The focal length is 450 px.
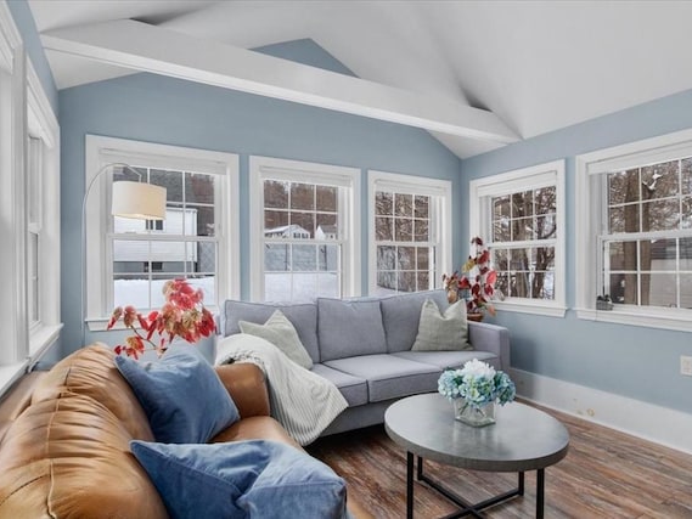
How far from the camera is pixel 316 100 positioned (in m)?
3.20

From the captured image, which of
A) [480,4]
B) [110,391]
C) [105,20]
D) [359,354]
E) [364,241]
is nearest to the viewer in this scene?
[110,391]

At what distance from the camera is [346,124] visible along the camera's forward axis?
4117 mm

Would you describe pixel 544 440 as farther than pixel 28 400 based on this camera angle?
Yes

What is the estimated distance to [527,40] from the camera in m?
3.12

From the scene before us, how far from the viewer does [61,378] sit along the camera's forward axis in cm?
137

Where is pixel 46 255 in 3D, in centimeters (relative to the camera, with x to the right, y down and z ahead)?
(-188, -2, 279)

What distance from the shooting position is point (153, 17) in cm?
263

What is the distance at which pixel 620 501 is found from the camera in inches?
90.5

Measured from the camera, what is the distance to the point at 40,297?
2.79 meters

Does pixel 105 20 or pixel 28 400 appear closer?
pixel 28 400

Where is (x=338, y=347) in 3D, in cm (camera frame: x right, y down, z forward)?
(-6, 68, 345)

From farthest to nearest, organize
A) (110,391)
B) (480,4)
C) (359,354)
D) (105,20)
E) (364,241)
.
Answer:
(364,241), (359,354), (480,4), (105,20), (110,391)

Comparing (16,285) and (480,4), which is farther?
(480,4)

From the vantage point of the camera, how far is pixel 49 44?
2341mm

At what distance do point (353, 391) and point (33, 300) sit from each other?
202 centimetres

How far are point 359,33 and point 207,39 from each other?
129 centimetres

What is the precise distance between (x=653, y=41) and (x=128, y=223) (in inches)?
145

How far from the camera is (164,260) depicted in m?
3.42

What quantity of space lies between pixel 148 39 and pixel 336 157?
1.86 metres

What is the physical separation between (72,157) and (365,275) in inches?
99.6

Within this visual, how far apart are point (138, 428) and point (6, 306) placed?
2.68ft

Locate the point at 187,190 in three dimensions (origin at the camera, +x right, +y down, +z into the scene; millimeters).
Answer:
(-1244, -546, 3498)
